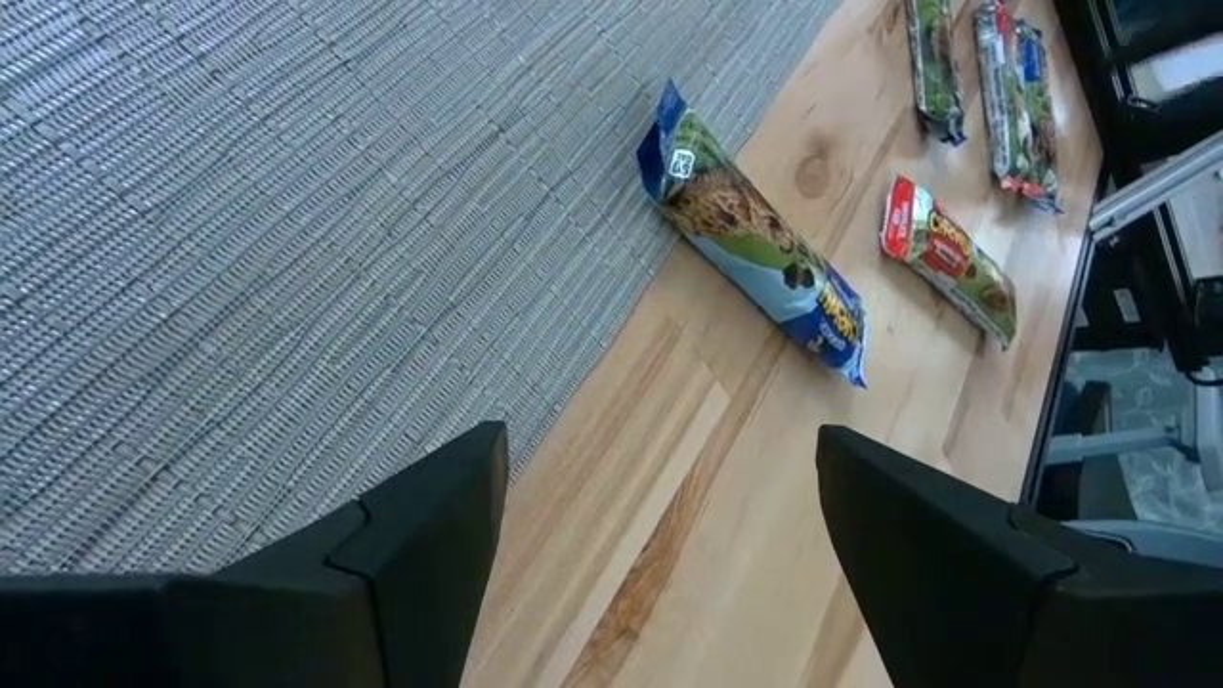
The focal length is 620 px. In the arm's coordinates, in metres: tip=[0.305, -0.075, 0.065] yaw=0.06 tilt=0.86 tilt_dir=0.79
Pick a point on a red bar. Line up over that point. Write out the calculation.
Red bar: pixel (950, 258)
Going straight down, the gripper lands at: (491, 459)
Gap right in the picture ≈ 0.224 m
Gap up in the picture ≈ 0.095 m
Picture right, in the arm's axes = (cos(yaw), sin(yaw)) = (cos(0.06), sin(0.06)) = (0.998, 0.060)
Picture up, in the arm's axes = (-sin(yaw), cos(yaw)) = (-0.060, 0.998)
Move = gap right · picture right + gap up · picture up = 0.224 · (0.998, 0.060) + 0.095 · (-0.060, 0.998) = (0.218, 0.108) m
Target = tip + move = (0.305, -0.075) + (0.218, 0.108) = (0.523, 0.033) m
Length of the move = √(0.218² + 0.108²) = 0.243 m
Lined up before moving (within 0.02 m)? 0.243 ≥ 0.02, so no
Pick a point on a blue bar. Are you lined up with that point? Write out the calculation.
Blue bar: pixel (755, 234)
Going straight down, the gripper lands at: (491, 459)
Gap right in the picture ≈ 0.077 m
Gap up in the picture ≈ 0.071 m
Picture right, in the arm's axes = (cos(yaw), sin(yaw)) = (cos(0.06), sin(0.06)) = (0.998, 0.060)
Picture up, in the arm's axes = (-sin(yaw), cos(yaw)) = (-0.060, 0.998)
Move = gap right · picture right + gap up · picture up = 0.077 · (0.998, 0.060) + 0.071 · (-0.060, 0.998) = (0.073, 0.075) m
Target = tip + move = (0.305, -0.075) + (0.073, 0.075) = (0.378, 0.000) m
Length of the move = √(0.073² + 0.075²) = 0.105 m
Lined up (within 0.02 m)? 0.105 ≥ 0.02, so no
